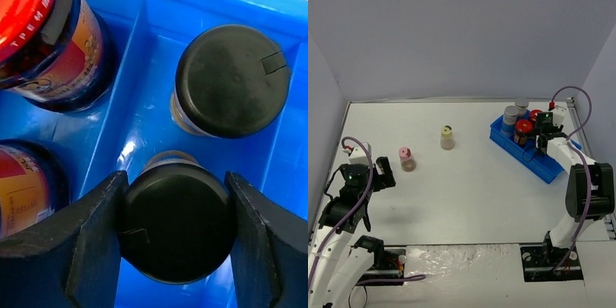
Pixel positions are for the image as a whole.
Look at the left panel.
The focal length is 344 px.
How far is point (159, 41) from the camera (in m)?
0.221
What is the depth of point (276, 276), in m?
0.066
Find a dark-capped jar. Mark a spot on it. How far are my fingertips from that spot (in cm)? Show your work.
Where the fingertips would meet: at (175, 179), depth ≈ 14.9 cm
Dark-capped jar: at (177, 223), depth ≈ 10.9 cm
Ahead = object depth - fingertip depth = 10.9 - 14.9 = -4.0 cm
Right of the fingertips ≈ 0.1 cm
Down from the fingertips ≈ 0.8 cm
Total distance = √(ahead² + right² + down²) = √((-4.0)² + 0.1² + 0.8²) = 4.1 cm
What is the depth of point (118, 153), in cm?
21.9
